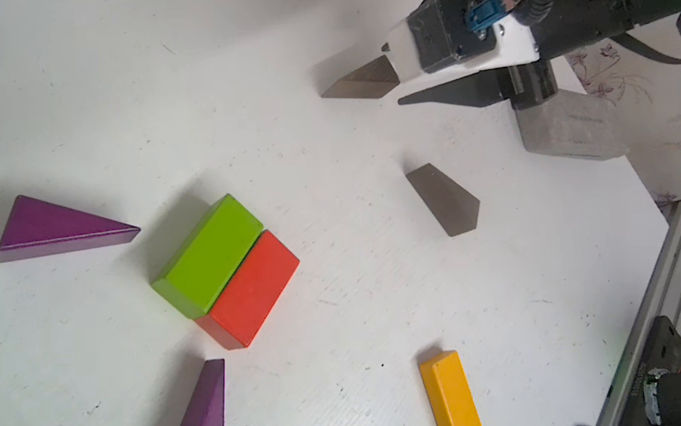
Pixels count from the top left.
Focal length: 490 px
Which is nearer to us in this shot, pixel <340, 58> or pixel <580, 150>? pixel <340, 58>
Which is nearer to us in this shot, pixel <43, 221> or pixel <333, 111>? pixel <43, 221>
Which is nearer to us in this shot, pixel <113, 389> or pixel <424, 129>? pixel <113, 389>
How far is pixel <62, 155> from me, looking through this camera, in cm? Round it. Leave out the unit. 27
